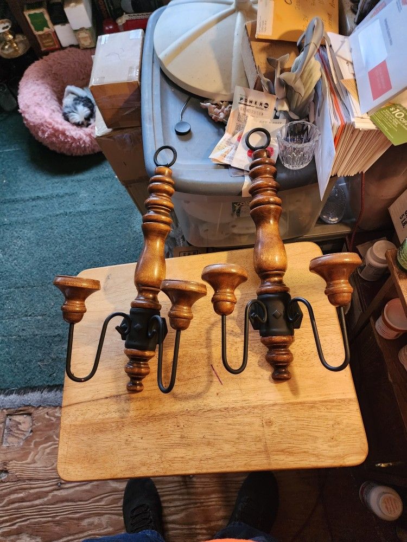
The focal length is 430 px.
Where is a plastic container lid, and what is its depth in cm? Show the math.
Location: (198, 138)
Edge pixels: (141, 66), (312, 205)
Size in the image = √((312 − 141)² + (205 − 66)²) = 220 px
Real size ≈ 48.3 cm
Distance from the camera = focal length × real size / size in the image = 430 × 48.3 / 220 = 94.4 cm
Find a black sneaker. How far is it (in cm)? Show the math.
Location: (257, 501)
Edge pixels: (251, 526), (265, 471)
Size in the image = √((265 − 251)² + (526 − 471)²) = 57 px
Real size ≈ 15.7 cm
Distance from the camera = focal length × real size / size in the image = 430 × 15.7 / 57 = 118.4 cm
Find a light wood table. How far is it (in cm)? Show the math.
Location: (209, 390)
Edge pixels: (64, 399), (350, 379)
Size in the image = √((350 − 64)² + (399 − 379)²) = 287 px
Real size ≈ 54.4 cm
Distance from the camera = focal length × real size / size in the image = 430 × 54.4 / 287 = 81.5 cm
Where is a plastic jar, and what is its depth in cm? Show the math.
Location: (375, 260)
Edge pixels: (365, 279), (386, 240)
Size in the image = √((386 − 365)² + (279 − 240)²) = 44 px
Real size ≈ 11.2 cm
Distance from the camera = focal length × real size / size in the image = 430 × 11.2 / 44 = 109.5 cm
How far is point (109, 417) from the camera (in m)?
0.82
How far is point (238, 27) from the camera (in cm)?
94.7
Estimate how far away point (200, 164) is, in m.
0.90
